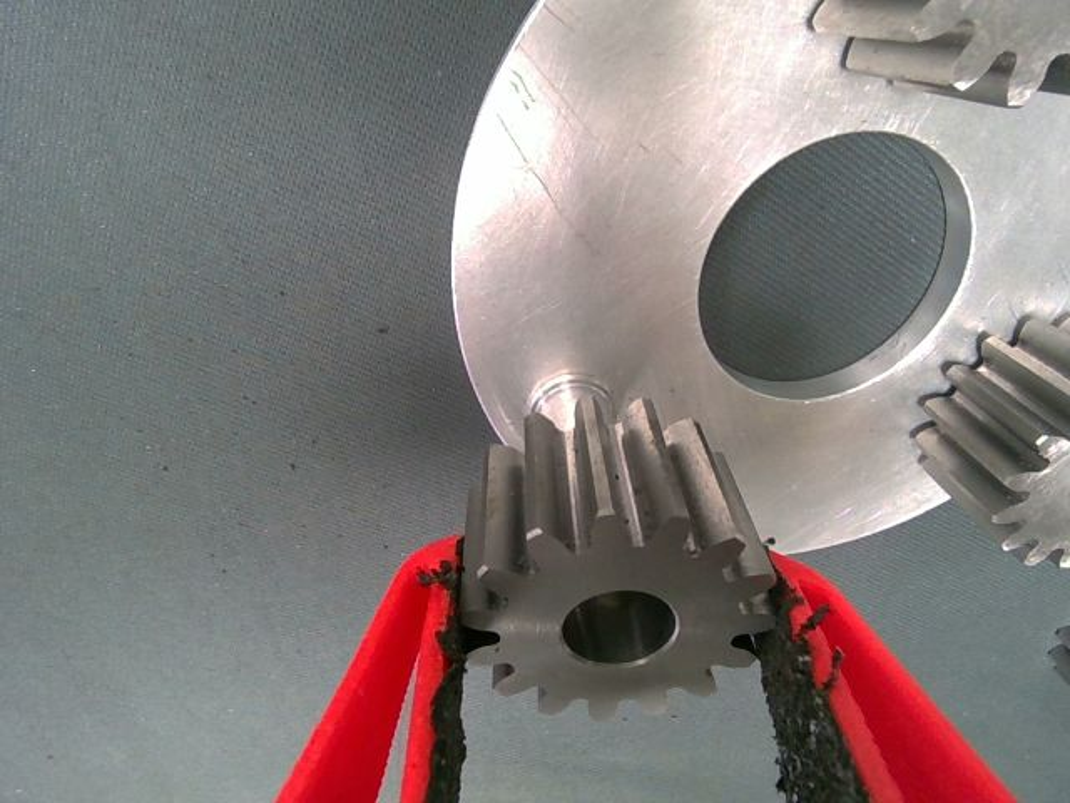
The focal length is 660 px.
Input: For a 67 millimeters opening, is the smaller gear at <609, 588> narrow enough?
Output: Yes.
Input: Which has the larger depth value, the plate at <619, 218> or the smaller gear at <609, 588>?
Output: Probably the plate.
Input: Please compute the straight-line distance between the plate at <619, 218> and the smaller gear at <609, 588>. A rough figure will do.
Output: Straight line: 0.06 meters.
